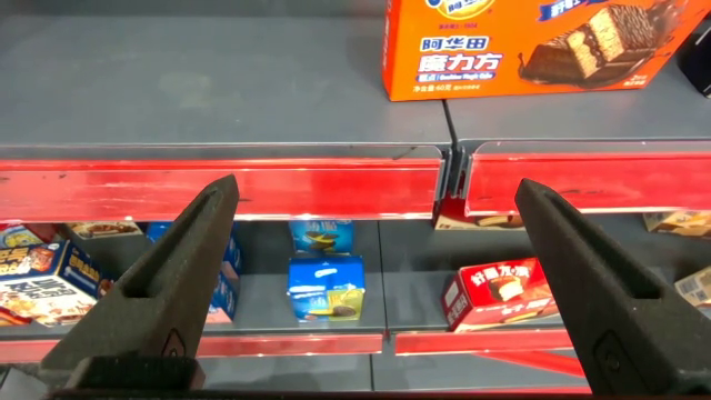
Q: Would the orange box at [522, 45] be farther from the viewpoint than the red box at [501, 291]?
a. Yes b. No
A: b
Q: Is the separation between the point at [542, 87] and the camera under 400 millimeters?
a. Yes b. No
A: a
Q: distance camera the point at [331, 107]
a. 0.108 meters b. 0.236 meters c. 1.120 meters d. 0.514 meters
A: b
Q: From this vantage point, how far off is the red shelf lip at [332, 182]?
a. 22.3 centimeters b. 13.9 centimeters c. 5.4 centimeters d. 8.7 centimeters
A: a
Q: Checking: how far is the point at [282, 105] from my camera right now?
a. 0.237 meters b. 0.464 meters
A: a
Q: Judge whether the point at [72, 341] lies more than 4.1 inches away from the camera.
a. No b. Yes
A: a
